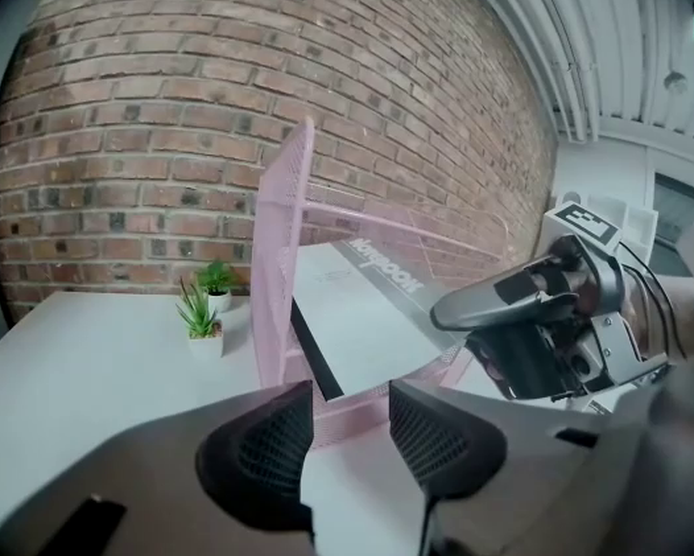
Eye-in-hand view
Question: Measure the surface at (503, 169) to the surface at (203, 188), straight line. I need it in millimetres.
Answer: 1323 mm

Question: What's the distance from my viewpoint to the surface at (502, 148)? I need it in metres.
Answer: 0.789 m

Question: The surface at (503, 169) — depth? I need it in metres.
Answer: 0.851 m

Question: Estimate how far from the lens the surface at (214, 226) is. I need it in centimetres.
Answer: 38.9 cm

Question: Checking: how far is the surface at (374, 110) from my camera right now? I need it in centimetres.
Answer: 45.4 cm

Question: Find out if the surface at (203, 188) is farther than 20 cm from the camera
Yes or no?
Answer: Yes

